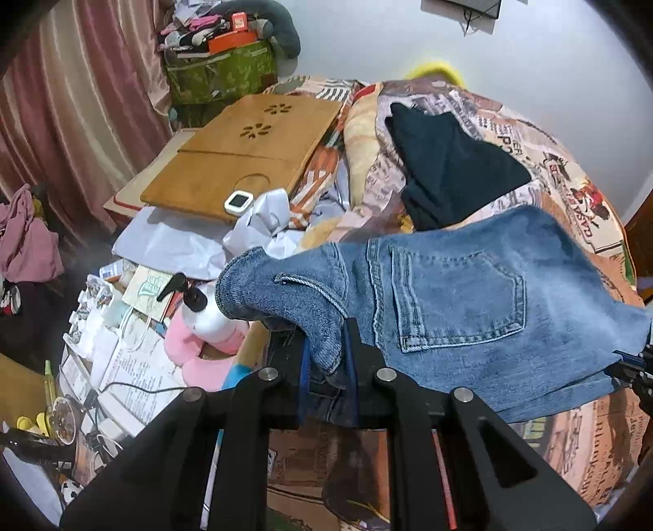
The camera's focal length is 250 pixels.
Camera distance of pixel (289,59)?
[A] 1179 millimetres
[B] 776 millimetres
A
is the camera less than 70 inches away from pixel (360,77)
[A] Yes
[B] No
A
